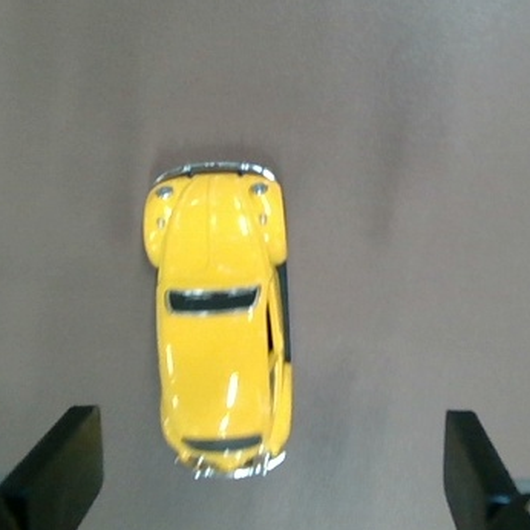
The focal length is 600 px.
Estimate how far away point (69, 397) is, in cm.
21.8
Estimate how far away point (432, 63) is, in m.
0.21
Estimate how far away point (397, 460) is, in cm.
22.7
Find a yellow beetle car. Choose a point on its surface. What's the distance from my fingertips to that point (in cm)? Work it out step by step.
Where the fingertips would meet: pixel (278, 423), depth ≈ 16.4 cm
Yellow beetle car: pixel (213, 213), depth ≈ 18.5 cm
Ahead = object depth − fingertip depth = 18.5 − 16.4 = 2.1 cm
Right of the fingertips ≈ -2.2 cm
Down from the fingertips ≈ -5.8 cm
Total distance = √(ahead² + right² + down²) = √(2.1² + (-2.2)² + (-5.8)²) = 6.5 cm
